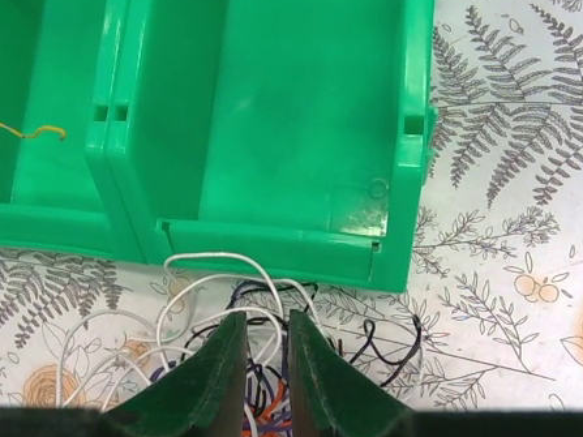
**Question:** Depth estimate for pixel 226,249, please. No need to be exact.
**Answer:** ~23cm.

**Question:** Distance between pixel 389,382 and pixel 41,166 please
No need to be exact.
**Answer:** ~23cm.

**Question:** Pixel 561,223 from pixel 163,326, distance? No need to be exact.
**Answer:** ~20cm.

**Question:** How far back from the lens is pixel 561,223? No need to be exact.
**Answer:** ~24cm.

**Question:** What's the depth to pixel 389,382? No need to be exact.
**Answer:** ~24cm.

